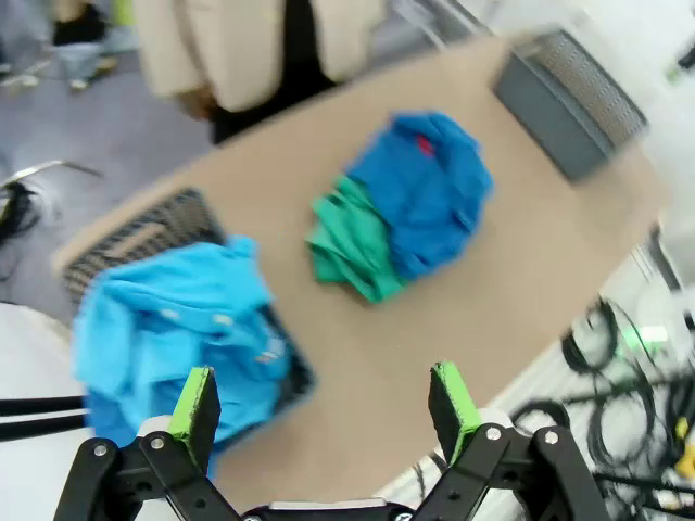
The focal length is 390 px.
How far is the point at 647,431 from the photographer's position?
691 millimetres

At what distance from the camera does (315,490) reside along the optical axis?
1.602ft

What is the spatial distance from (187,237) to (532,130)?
65.4cm

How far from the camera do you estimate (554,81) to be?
2.423ft

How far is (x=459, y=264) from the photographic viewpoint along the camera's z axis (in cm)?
59.5

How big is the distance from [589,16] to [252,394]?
2.024 meters

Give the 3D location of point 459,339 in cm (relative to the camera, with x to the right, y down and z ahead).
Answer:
(17.9, 10.6, 56.3)

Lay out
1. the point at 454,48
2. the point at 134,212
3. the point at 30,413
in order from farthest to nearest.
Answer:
the point at 454,48
the point at 134,212
the point at 30,413

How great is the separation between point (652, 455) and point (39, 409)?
1.269 metres

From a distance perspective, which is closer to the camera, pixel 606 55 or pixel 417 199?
pixel 417 199

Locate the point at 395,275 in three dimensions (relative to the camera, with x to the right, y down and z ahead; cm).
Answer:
(7.5, 1.0, 53.0)

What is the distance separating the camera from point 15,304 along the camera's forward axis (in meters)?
1.328

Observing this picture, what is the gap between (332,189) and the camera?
60.9cm

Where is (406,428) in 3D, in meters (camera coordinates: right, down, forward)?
(0.094, 0.227, 0.522)

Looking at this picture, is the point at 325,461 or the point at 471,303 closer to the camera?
the point at 325,461

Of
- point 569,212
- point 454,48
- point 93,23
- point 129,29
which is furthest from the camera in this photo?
point 129,29

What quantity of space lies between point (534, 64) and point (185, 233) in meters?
0.816

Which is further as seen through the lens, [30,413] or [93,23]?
[93,23]

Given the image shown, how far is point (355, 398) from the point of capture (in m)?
0.529

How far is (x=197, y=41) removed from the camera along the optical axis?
0.616m

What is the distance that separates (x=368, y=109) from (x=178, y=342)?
0.505 m

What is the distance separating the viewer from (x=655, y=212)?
26.69 inches

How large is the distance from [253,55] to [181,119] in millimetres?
1109
